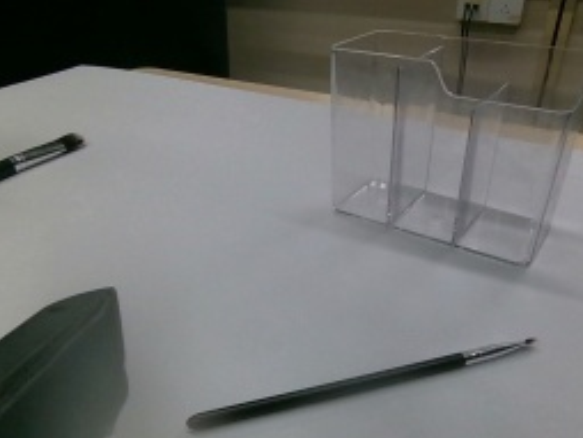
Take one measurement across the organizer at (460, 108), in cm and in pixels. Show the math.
Physical size ≈ 11.3 cm
Opposite edges: (414, 232), (470, 40)
Size in pixels = √((470 - 414)² + (232 - 40)²) = 200 px
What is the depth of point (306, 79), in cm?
168.6
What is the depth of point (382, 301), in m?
0.248
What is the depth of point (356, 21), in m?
1.511
